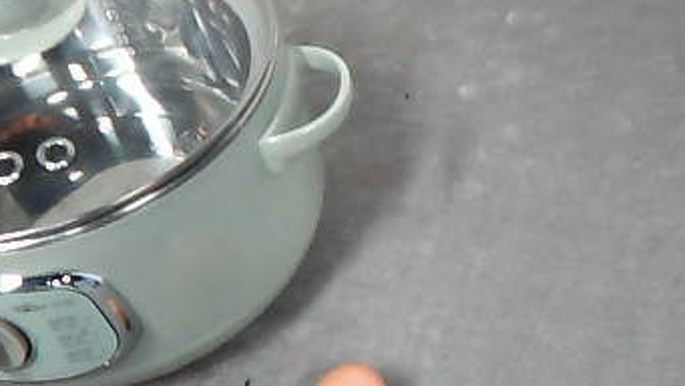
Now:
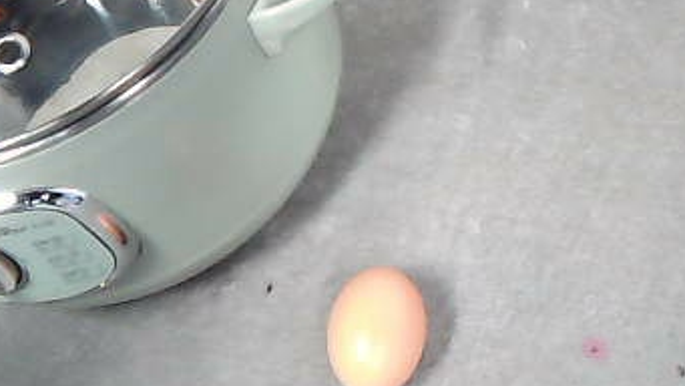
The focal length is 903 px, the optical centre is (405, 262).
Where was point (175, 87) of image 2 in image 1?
[190, 195]
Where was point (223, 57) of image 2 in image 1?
[235, 170]
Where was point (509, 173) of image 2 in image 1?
[466, 292]
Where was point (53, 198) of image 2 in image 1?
[73, 280]
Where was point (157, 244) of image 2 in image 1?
[155, 332]
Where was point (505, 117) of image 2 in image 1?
[463, 246]
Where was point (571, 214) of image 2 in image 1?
[520, 328]
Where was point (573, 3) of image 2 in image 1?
[522, 157]
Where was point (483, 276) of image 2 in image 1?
[442, 378]
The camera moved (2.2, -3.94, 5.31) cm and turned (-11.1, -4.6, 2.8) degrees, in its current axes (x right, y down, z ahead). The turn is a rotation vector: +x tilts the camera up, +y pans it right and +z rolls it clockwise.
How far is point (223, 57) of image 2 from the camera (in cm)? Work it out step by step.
Same point in image 1: (235, 170)
Lens distortion: small
With the camera's turn undone = (235, 170) rotated by (11.1, 4.6, -2.8) degrees = (295, -3)
Parallax in x = 295 - 223 = 72 px
Pixels from centre = 295 - 405 = -110 px
Depth = (focal length · move right - pixels from centre · move ahead) / parallax = (903 · 2.2 - (-110) · 5.31) / 72 = (1986.6 - (-584.1)) / 72 = 2570.7 / 72 = 35.7 cm
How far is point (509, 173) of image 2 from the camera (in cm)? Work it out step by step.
Same point in image 1: (466, 292)
Lens distortion: small
With the camera's turn undone = (466, 292) rotated by (11.1, 4.6, -2.8) degrees = (538, 110)
Parallax in y = 110 - 173 = -63 px
Pixels from centre = 110 - 262 = -152 px
Depth = (focal length · move down - pixels from centre · move ahead) / parallax = (903 · (-3.94) - (-152) · 5.31) / (-63) = (-3557.82 - (-807.12)) / (-63) = -2750.7 / (-63) = 43.7 cm
